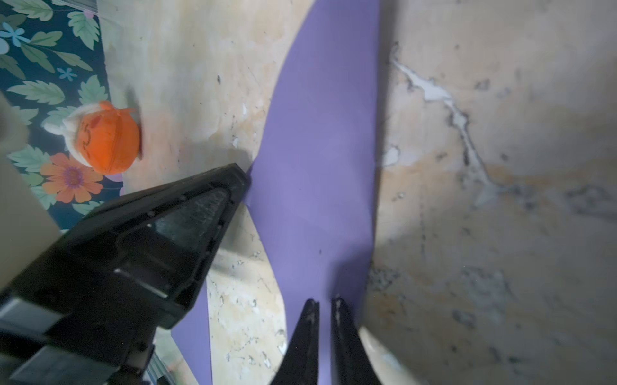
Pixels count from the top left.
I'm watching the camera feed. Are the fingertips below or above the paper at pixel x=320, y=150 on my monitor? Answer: Below.
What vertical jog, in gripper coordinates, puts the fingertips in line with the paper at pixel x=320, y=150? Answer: 5.8 cm up.
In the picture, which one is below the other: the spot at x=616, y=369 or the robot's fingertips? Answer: The spot at x=616, y=369.
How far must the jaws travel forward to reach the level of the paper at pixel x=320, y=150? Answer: ~3.3 cm.
